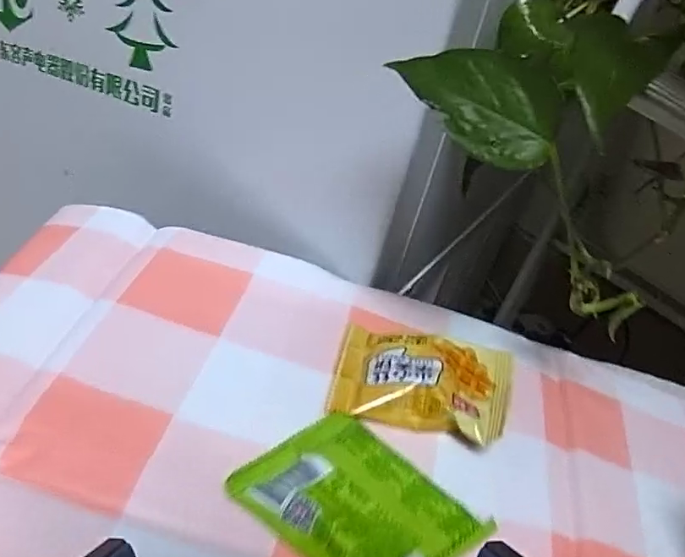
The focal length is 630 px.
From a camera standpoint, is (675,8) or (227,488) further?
(675,8)

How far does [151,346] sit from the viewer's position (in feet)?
0.92

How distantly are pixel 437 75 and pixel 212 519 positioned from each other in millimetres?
190

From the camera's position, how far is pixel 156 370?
26.9 cm

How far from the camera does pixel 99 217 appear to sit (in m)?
0.36

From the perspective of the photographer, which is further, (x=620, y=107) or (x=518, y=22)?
(x=518, y=22)

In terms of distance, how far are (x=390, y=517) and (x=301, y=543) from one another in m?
0.03

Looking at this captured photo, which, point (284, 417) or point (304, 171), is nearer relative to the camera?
point (284, 417)

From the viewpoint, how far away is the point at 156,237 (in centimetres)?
35.5

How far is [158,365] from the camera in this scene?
0.891ft

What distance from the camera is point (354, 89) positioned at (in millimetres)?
313

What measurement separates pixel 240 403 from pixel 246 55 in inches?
7.55

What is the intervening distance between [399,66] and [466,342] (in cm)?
14.3

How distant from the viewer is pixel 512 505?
0.829ft

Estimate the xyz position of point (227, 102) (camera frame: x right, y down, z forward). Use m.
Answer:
(-0.065, -0.104, 0.356)

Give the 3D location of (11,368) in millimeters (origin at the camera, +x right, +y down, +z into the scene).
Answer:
(-144, 35, 247)

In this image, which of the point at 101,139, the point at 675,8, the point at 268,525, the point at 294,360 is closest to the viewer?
the point at 268,525

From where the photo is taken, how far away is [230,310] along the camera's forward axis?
31.5 centimetres

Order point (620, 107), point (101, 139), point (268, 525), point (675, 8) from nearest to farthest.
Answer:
point (268, 525)
point (620, 107)
point (675, 8)
point (101, 139)

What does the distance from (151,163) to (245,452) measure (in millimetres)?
240

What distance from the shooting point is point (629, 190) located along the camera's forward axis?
0.55m

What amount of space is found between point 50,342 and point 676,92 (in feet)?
1.06

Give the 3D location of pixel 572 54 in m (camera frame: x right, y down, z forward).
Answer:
(0.105, -0.107, 0.267)
